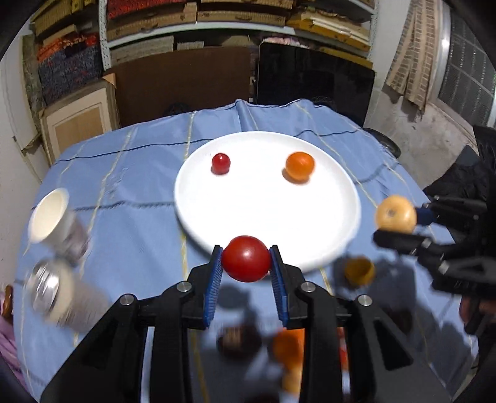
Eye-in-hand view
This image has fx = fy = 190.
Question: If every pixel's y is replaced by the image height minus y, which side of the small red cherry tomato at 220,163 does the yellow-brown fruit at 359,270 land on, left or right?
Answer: right

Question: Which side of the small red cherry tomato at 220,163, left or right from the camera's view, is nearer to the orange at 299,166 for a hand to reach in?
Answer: right

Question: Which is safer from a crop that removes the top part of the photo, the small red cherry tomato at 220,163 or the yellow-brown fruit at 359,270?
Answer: the yellow-brown fruit

